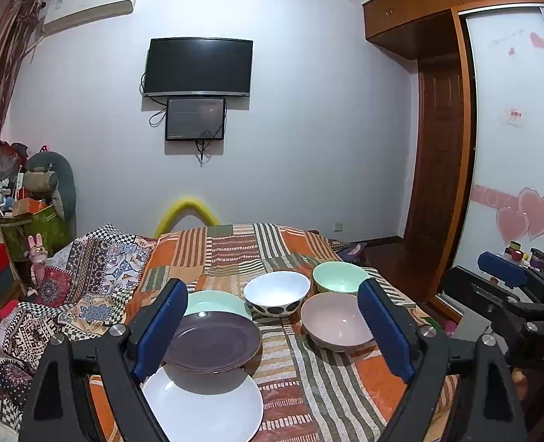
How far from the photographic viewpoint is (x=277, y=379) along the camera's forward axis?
0.33 metres

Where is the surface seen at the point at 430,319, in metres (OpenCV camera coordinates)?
(0.401, 0.252, 0.475)

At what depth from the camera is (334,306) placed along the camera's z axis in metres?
0.48

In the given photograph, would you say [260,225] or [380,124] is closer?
[260,225]

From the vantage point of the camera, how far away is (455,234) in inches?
45.00

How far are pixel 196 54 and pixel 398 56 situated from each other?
6.513ft

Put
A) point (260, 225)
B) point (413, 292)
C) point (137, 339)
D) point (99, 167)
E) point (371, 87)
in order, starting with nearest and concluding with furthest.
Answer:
1. point (137, 339)
2. point (260, 225)
3. point (99, 167)
4. point (413, 292)
5. point (371, 87)

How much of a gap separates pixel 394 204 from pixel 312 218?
3.299 ft

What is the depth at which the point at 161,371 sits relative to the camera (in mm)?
324

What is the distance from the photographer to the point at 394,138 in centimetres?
205.4

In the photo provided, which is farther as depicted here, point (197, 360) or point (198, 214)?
point (198, 214)

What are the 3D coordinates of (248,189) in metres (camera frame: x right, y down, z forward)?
(-0.172, -0.235, 1.760)

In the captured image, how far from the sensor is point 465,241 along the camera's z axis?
1109mm

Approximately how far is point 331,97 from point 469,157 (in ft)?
3.86

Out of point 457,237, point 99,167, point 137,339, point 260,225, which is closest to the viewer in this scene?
point 137,339

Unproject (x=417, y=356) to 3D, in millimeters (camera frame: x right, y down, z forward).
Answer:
(54, 51, 67)

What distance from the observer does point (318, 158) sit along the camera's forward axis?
1859 millimetres

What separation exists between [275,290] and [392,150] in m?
2.12

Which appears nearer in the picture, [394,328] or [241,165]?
[394,328]

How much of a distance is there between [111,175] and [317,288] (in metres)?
1.58

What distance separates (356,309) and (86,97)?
6.456 ft

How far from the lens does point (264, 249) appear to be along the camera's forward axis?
891 mm

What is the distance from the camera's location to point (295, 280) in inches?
21.68
